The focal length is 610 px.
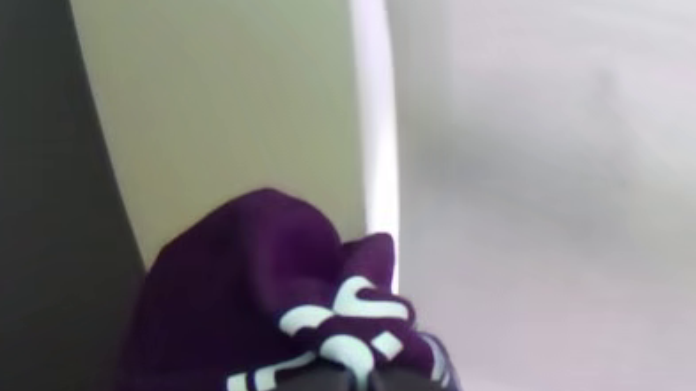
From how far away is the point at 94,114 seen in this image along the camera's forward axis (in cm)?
96.3

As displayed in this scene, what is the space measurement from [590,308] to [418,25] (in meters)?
0.344

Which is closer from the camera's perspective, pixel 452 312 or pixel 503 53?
pixel 503 53

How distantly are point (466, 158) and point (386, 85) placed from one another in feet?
0.366

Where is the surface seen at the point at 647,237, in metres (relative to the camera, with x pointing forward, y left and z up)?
(0.531, -0.284, -0.039)

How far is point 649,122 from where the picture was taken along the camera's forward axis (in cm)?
47.9

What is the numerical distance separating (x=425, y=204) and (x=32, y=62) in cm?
62.9

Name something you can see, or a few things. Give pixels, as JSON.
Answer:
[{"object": "shirt", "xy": [234, 268]}]

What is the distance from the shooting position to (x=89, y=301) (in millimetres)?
1039

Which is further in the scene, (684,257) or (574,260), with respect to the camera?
(574,260)

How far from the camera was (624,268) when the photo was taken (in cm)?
56.1

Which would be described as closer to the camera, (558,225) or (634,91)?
(634,91)

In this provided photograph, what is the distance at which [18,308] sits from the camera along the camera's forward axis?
2.987 feet

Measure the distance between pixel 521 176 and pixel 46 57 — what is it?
0.722m

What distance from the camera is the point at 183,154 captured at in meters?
0.880

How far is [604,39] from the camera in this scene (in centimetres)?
46.7

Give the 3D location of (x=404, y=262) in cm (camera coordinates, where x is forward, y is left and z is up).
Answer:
(73.9, -6.9, -8.2)

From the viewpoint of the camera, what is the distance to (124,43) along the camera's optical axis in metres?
0.830
